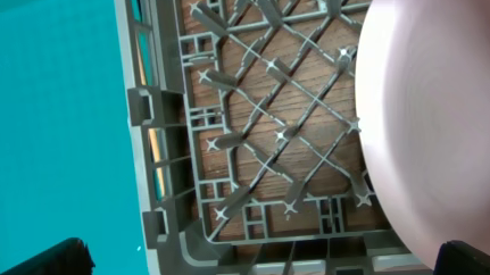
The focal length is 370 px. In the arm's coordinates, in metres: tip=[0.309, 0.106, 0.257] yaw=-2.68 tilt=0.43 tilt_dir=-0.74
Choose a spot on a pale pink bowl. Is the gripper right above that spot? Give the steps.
Pale pink bowl: pixel (462, 107)
Spot straight below the gripper: (309, 154)
Offset right in the picture ~ 0.095 m
Offset up in the picture ~ 0.042 m
Picture right, in the arm's axes = (cos(yaw), sin(yaw)) = (cos(-2.68), sin(-2.68)) = (-0.895, -0.445)
Picture up, in the arm's axes = (-sin(yaw), cos(yaw)) = (0.445, -0.895)
Move = offset right * picture right + offset up * picture up = 0.095 * (-0.895, -0.445) + 0.042 * (0.445, -0.895) = (-0.066, -0.080) m
Goal = tip + move = (0.309, 0.106) + (-0.066, -0.080) = (0.243, 0.026) m
Length of the move = sqrt((-0.066)**2 + (-0.080)**2) = 0.104 m
Lined up (within 0.02 m)? 0.104 >= 0.02, so no
